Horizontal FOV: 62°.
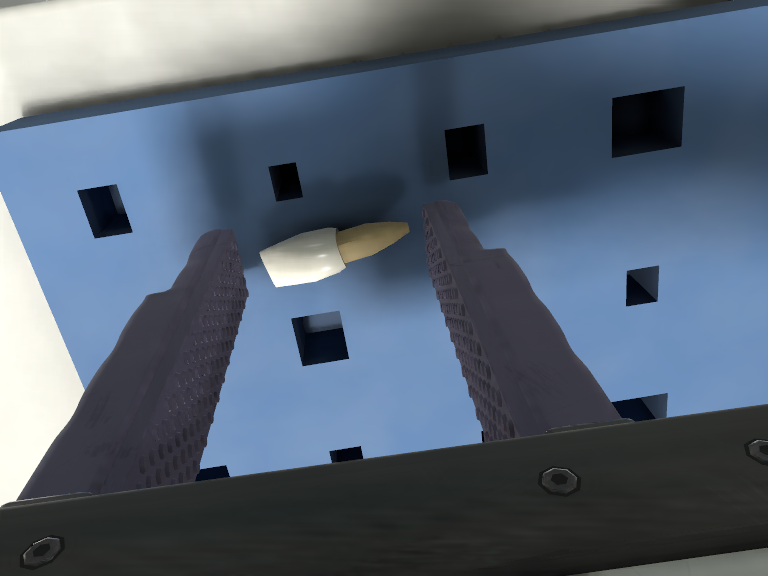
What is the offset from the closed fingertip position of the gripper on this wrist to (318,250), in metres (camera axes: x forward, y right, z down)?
(0.003, -0.005, 0.000)

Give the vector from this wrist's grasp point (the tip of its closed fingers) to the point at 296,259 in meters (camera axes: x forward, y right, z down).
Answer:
(0.005, -0.013, 0.003)

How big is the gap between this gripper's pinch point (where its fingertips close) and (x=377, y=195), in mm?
27

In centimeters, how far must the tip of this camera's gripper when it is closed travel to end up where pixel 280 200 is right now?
2.8

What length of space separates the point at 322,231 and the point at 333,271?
0.014 metres

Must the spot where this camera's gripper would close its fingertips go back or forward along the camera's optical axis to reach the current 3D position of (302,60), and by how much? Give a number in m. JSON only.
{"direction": "forward", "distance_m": 0.021}

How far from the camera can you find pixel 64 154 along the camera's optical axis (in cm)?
20.6

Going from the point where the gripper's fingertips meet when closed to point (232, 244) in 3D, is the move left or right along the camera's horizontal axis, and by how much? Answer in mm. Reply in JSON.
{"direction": "left", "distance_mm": 30}

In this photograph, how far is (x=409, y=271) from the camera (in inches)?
9.13

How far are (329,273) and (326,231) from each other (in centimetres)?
1.4

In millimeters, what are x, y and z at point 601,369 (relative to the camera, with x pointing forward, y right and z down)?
(256, 88, 33)

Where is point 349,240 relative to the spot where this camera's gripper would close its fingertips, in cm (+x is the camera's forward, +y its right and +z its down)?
(0.4, 0.5, -0.3)

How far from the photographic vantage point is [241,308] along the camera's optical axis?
195mm

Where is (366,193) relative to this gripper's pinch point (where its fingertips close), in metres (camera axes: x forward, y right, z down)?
(0.011, 0.010, -0.020)

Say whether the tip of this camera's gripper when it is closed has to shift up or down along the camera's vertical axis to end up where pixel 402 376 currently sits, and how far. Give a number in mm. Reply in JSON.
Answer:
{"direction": "down", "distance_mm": 48}

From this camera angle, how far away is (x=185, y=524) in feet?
0.237

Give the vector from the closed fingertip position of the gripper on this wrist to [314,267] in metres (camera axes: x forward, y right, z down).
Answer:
(0.005, -0.007, 0.006)

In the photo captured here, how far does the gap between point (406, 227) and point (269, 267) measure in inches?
1.93

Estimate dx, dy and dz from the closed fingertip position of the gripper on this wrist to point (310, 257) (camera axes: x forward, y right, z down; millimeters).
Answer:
(3, -8, 2)

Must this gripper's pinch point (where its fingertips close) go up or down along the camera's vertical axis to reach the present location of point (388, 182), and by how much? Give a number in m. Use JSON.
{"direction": "up", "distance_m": 0.024}
